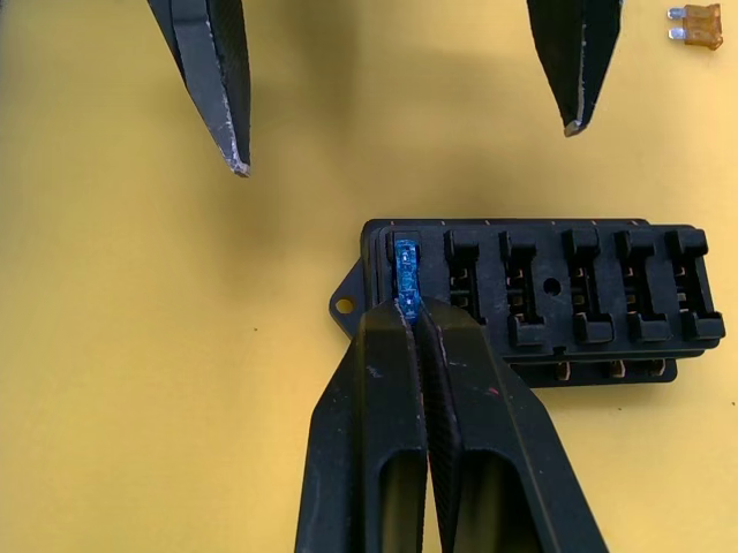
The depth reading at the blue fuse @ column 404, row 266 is 4.4in.
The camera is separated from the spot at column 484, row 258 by 4.8in.
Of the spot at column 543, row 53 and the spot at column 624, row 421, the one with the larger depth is the spot at column 624, row 421.
